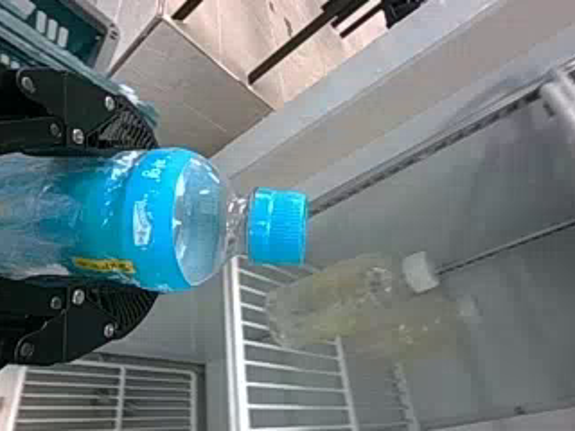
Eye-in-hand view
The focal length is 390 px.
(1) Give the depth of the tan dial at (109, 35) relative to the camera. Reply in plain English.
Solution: I'd need a view that shows the tan dial, and this one doesn't.
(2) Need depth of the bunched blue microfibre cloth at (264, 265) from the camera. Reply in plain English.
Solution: I'd need a view that shows the bunched blue microfibre cloth, and this one doesn't.
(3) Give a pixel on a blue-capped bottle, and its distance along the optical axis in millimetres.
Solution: (97, 211), 142 millimetres
